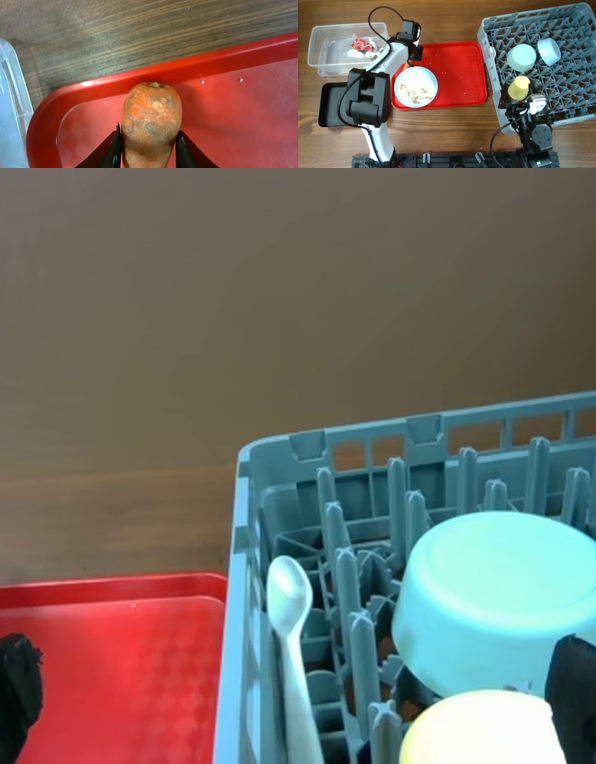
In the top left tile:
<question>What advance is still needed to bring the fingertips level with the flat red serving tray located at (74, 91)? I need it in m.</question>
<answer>The flat red serving tray located at (74, 91): 0.022m.</answer>
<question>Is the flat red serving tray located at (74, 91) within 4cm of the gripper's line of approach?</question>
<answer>No.</answer>
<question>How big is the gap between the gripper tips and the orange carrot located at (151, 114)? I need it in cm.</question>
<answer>It measures 2.2cm.</answer>
